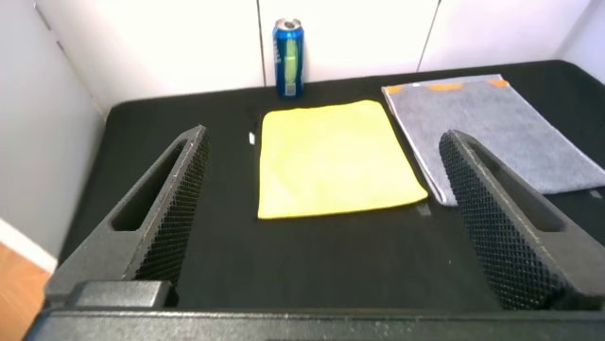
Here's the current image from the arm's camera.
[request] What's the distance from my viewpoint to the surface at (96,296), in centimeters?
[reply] The camera is 6.0 centimeters from the surface at (96,296).
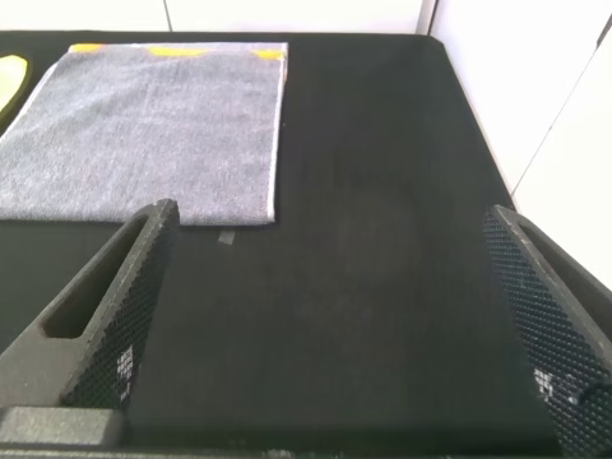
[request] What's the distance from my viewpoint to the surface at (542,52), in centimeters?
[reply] The camera is 40.9 centimeters from the surface at (542,52).
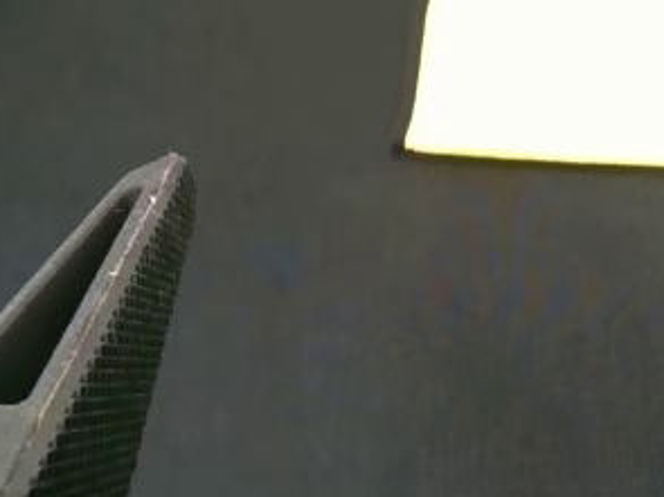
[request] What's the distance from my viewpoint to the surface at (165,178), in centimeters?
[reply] The camera is 11.5 centimeters from the surface at (165,178).
